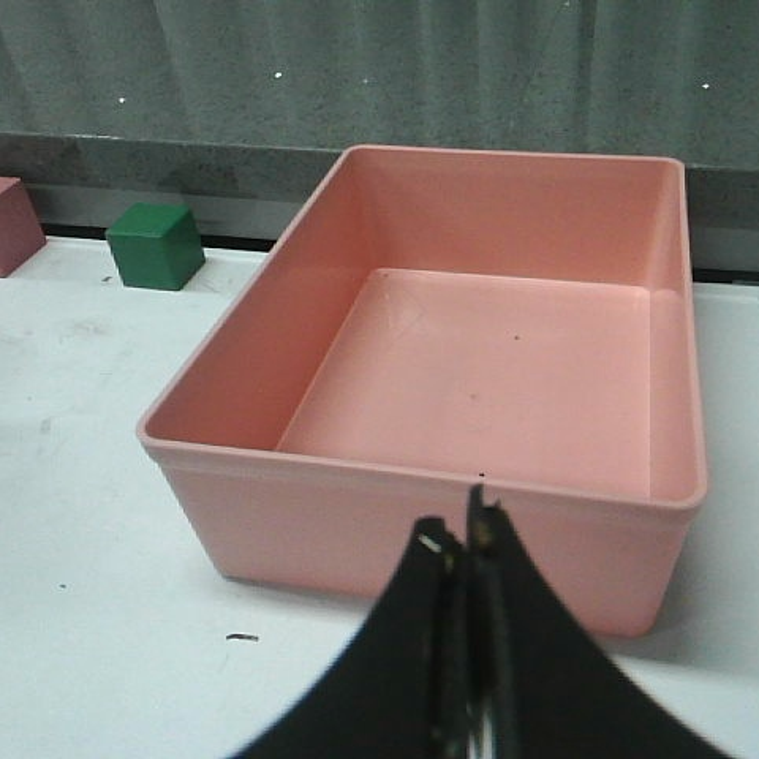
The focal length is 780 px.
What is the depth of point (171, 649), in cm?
37.0
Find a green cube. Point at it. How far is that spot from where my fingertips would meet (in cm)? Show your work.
Where the fingertips would meet: pixel (468, 574), depth ≈ 11.7 cm
Green cube: pixel (157, 249), depth ≈ 59.5 cm
Ahead = object depth - fingertip depth = 59.5 - 11.7 = 47.8 cm
Right of the fingertips ≈ -22.5 cm
Down from the fingertips ≈ -11.7 cm
Total distance = √(ahead² + right² + down²) = √(47.8² + (-22.5)² + (-11.7)²) = 54.1 cm
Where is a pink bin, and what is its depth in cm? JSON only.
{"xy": [465, 317], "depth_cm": 57.0}
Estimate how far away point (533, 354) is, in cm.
53.2
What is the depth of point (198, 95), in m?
0.689
